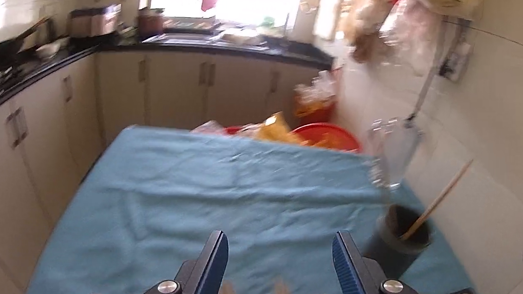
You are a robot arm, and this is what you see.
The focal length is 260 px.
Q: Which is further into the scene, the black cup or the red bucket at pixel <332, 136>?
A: red bucket
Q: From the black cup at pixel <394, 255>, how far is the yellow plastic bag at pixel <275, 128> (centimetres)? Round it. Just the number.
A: 68
